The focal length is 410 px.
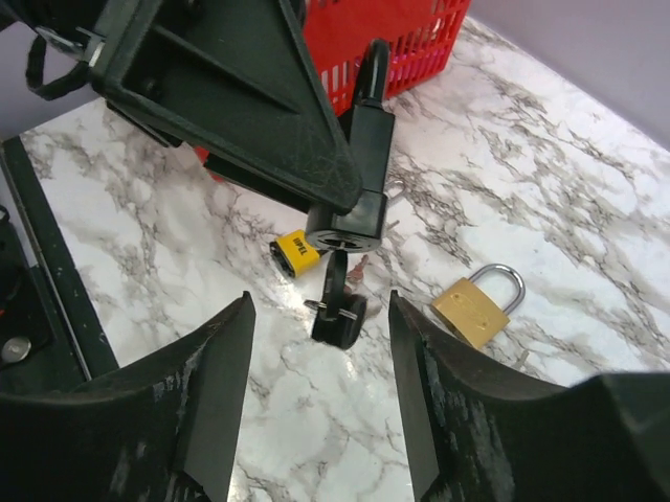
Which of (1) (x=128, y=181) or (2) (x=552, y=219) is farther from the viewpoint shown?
(1) (x=128, y=181)

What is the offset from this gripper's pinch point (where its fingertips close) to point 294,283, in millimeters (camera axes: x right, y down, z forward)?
(-43, 15, 318)

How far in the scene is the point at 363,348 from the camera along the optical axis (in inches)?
16.90

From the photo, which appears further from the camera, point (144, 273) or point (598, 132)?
point (598, 132)

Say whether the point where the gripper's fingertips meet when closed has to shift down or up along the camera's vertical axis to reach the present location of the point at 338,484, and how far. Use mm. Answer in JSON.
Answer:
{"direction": "down", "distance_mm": 191}

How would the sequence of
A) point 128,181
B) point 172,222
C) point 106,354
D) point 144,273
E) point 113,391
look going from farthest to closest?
point 128,181, point 172,222, point 144,273, point 106,354, point 113,391

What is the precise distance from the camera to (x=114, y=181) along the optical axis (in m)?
0.55

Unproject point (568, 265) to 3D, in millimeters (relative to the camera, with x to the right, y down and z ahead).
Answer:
(263, 14, 464)

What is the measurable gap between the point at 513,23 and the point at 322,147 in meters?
0.66

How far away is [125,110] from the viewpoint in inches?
4.81

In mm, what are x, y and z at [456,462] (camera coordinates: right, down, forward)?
(21, 36, 71)

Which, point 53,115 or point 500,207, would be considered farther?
point 53,115

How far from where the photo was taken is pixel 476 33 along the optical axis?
0.66m

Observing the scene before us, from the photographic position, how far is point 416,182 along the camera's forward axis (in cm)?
52.7

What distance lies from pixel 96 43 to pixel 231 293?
0.36 metres

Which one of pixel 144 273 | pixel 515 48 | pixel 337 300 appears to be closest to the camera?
pixel 337 300

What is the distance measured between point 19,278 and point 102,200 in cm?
13.3

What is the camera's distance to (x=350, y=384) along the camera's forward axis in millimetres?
413

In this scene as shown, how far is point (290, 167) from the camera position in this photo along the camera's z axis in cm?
13.3

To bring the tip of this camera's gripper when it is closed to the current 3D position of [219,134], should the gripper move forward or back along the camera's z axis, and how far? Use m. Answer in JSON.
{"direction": "back", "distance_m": 0.018}

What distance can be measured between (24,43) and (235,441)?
0.68 m

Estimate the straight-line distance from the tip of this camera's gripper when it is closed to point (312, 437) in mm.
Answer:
289

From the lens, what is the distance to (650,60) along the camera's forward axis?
19.88 inches

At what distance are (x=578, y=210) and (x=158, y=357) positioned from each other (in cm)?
53.0

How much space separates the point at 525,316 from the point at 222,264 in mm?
344

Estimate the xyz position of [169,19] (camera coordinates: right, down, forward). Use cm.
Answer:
(-5.1, -7.0, 12.2)

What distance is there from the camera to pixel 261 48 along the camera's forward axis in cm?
13.3
